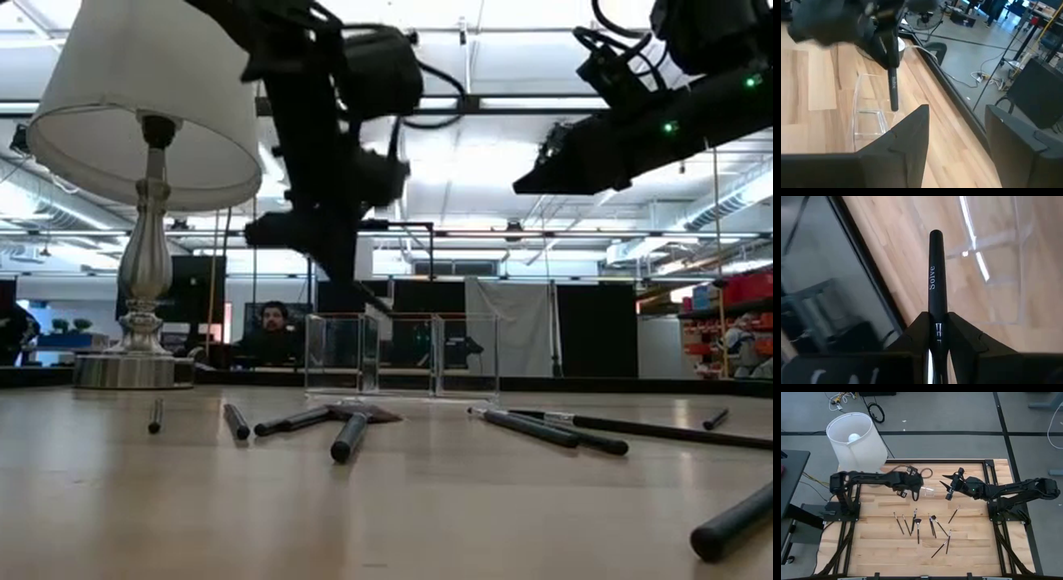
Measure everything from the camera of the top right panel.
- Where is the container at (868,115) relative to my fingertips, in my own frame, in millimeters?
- 137 mm to the left, 126 mm down and 209 mm forward
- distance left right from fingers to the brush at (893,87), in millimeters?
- 77 mm to the left
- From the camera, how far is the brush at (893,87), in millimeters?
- 278 mm
